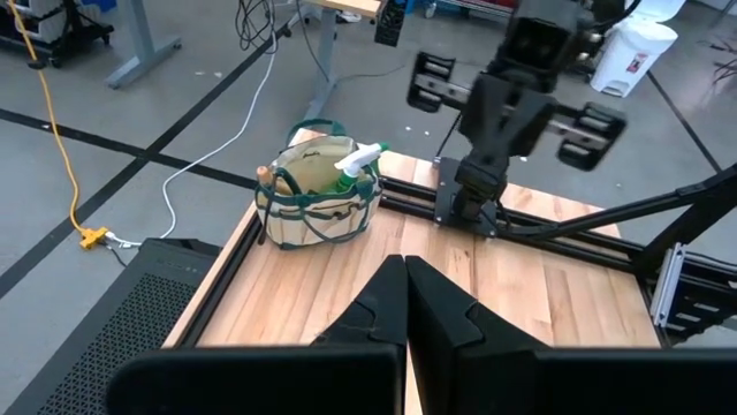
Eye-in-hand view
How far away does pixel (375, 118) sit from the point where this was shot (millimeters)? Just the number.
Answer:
2512
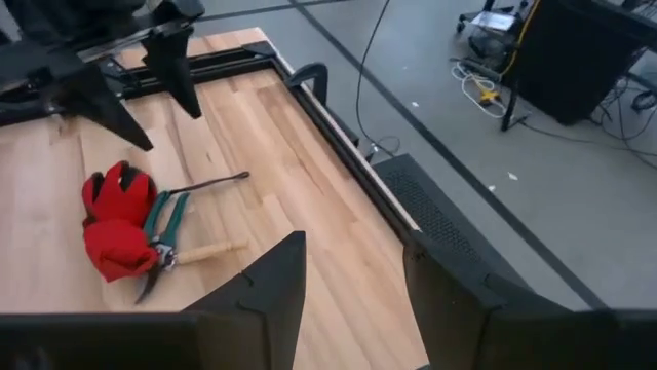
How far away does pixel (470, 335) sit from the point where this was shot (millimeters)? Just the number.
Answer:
67
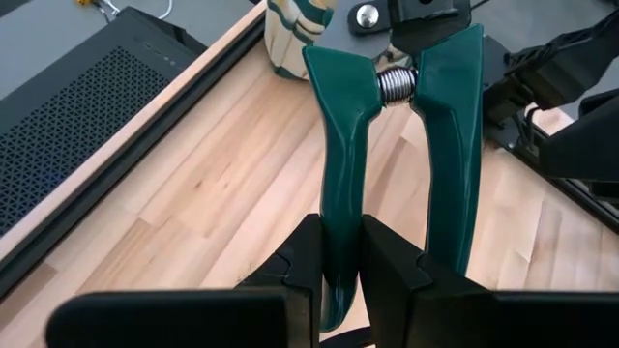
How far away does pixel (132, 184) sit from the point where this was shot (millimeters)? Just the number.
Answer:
334
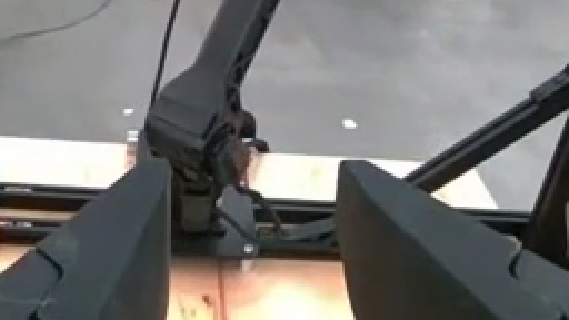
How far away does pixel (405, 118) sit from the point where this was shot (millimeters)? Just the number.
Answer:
2749
